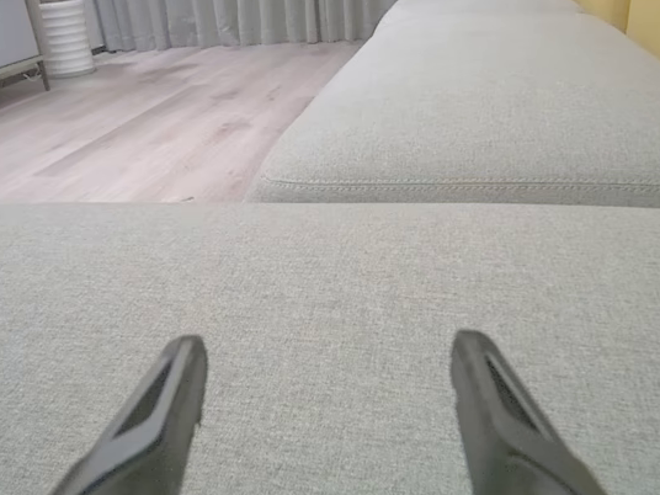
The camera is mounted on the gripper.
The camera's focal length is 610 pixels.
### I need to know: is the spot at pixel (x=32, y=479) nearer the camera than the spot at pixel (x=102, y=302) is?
yes

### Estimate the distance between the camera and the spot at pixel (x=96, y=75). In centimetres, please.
331.6 cm

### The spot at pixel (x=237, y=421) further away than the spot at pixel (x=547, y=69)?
no

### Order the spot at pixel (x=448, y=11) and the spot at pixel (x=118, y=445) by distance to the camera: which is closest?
the spot at pixel (x=118, y=445)

